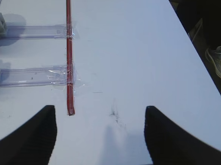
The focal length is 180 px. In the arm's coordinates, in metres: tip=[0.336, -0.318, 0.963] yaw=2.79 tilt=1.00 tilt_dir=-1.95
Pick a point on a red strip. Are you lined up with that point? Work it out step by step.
Red strip: at (69, 48)
Going straight down, the gripper lands at: (94, 164)
Error right in the image ≈ -0.056 m
Error up in the image ≈ 0.211 m
Image right, in the arm's axes = (cos(yaw), sin(yaw)) = (cos(2.79), sin(2.79)) = (-0.939, 0.344)
Image up, in the arm's axes = (-sin(yaw), cos(yaw)) = (-0.344, -0.939)
Move = error right · image right + error up · image up = -0.056 · (-0.939, 0.344) + 0.211 · (-0.344, -0.939) = (-0.020, -0.217) m
New position = tip + move = (0.336, -0.318) + (-0.020, -0.217) = (0.316, -0.535) m
Distance to move = √((-0.020)² + (-0.217)²) = 0.218 m
Lined up (within 0.02 m)? 0.218 ≥ 0.02, so no
